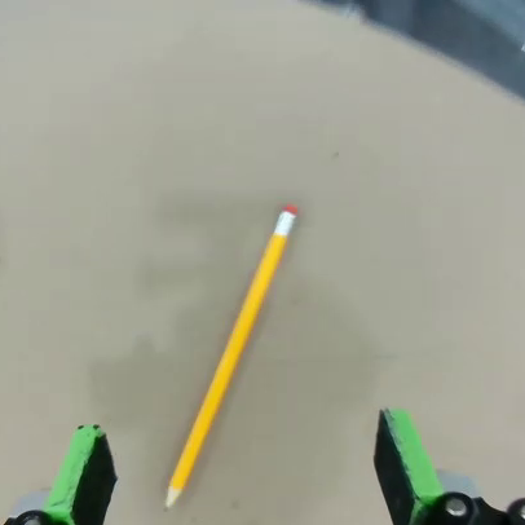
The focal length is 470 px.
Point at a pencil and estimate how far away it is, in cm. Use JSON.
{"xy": [229, 356], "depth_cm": 25.1}
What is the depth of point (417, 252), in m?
0.259
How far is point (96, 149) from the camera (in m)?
0.238
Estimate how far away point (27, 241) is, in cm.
23.9
